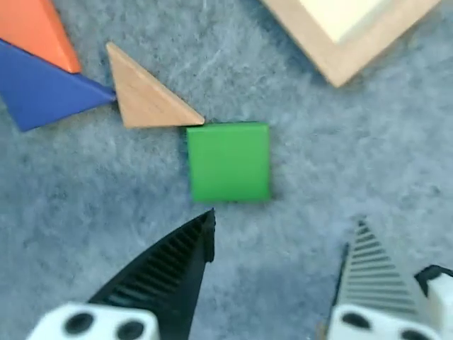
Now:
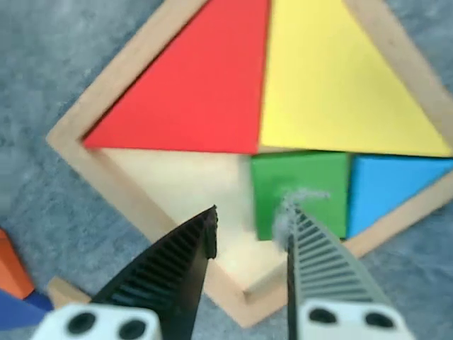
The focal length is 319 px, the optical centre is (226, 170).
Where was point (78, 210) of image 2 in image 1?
out of view
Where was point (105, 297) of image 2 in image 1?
on the gripper
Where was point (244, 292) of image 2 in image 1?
[353, 29]
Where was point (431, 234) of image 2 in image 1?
out of view
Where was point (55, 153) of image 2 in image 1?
out of view
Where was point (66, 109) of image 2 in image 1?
out of view
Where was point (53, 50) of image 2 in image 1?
out of view
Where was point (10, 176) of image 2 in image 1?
out of view
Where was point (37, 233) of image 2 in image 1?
out of view
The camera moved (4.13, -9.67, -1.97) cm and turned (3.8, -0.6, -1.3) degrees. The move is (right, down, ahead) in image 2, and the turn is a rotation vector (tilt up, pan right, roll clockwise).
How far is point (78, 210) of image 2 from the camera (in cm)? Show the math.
In image 1: out of view, so can't triangulate
Estimated depth ≈ 14.2 cm
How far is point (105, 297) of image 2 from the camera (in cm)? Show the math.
In image 1: it moves with the camera, so can't triangulate
Estimated depth ≈ 8.3 cm
